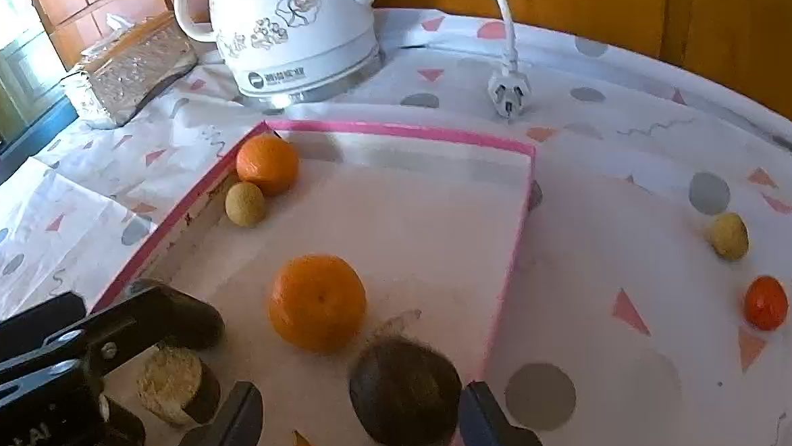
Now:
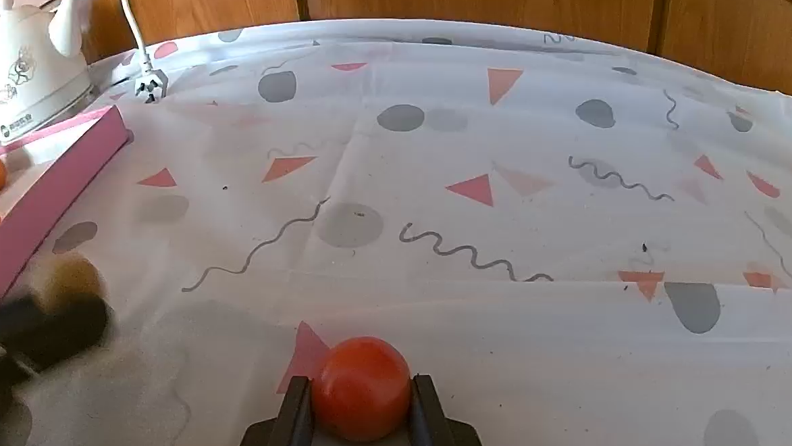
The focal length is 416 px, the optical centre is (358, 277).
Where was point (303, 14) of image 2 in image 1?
[662, 52]
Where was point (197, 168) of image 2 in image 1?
[668, 313]
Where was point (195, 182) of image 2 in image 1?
[675, 343]
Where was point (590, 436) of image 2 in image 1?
out of view
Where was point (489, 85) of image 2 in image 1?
out of view
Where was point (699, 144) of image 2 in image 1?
out of view
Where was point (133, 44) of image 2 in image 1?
[430, 3]
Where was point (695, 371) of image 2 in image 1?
out of view
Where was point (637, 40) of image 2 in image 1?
out of view
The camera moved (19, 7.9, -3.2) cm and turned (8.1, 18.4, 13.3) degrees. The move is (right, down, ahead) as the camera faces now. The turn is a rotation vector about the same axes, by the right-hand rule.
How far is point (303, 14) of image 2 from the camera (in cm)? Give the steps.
Same point in image 1: (662, 52)
Lens distortion: too large to triangulate
Depth by eye ≈ 38.9 cm
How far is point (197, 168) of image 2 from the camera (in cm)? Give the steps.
Same point in image 1: (668, 313)
Lens distortion: too large to triangulate
Depth by eye ≈ 22.8 cm
